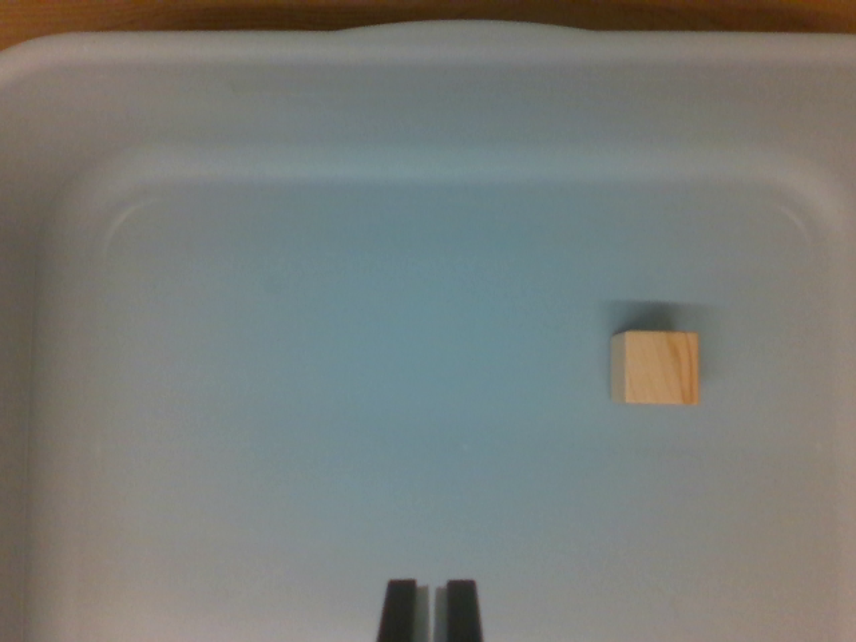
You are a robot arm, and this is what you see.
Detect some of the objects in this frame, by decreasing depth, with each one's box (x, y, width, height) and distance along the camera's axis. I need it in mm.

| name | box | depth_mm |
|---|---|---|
| white plastic tray | [0, 23, 856, 619] | 541 |
| wooden cube | [611, 330, 89, 75] | 495 |

